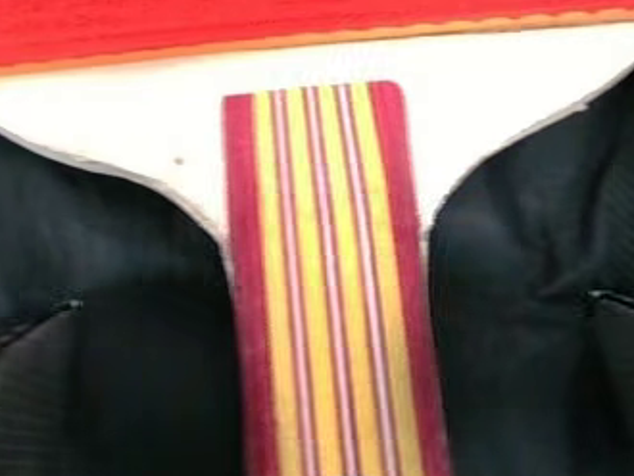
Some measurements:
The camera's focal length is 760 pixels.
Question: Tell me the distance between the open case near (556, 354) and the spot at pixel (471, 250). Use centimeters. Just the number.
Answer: 1.9

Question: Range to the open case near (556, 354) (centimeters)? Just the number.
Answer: 11.2

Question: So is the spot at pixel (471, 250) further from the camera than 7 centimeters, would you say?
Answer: Yes

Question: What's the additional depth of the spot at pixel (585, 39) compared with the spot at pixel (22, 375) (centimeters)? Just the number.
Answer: 3.4

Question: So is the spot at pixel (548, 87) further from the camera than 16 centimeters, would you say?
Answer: No

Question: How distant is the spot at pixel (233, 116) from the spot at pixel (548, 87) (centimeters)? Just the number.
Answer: 4.3

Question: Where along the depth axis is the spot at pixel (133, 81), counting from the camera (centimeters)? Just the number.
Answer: 10.2

